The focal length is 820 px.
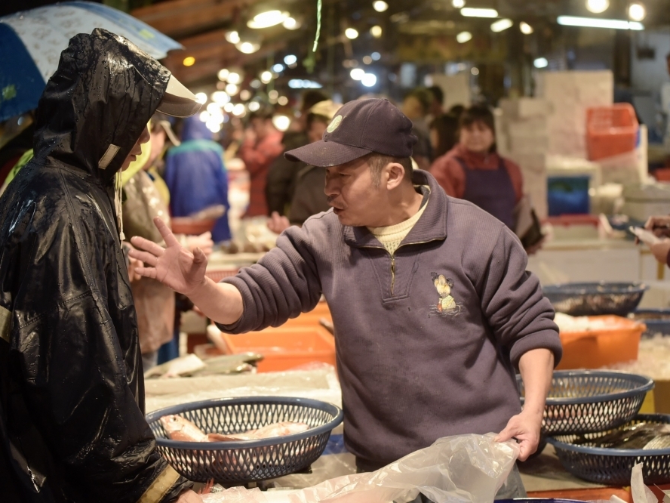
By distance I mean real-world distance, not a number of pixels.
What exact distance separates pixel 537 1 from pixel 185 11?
4.78 metres

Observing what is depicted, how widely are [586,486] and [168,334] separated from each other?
283 centimetres

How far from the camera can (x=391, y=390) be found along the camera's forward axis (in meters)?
2.66

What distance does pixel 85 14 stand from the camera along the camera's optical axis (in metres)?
3.93

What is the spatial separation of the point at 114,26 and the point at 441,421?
250 centimetres

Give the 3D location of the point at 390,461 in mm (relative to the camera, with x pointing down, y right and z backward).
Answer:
(685, 181, -2672)

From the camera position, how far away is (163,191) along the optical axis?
219 inches

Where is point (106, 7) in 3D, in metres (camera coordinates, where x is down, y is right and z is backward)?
(-1.32, -1.24, -4.41)

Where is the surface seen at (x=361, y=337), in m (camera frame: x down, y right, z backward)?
(0.29, 0.09, -2.71)

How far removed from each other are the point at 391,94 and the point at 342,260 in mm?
27089

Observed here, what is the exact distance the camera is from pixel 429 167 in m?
7.76

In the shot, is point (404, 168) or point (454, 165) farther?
point (454, 165)

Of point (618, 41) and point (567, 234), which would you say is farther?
point (618, 41)

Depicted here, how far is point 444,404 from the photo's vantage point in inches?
104

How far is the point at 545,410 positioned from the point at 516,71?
16833 mm

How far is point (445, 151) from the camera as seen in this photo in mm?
8868

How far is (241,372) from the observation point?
4.01 m

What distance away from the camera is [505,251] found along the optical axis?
2.71 metres

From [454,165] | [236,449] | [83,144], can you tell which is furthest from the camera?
[454,165]

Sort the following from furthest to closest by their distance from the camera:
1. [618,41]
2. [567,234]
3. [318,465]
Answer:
[618,41], [567,234], [318,465]

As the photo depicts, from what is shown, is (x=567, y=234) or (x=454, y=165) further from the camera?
(x=567, y=234)

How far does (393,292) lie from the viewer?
2675 mm

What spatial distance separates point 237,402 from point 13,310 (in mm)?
1337
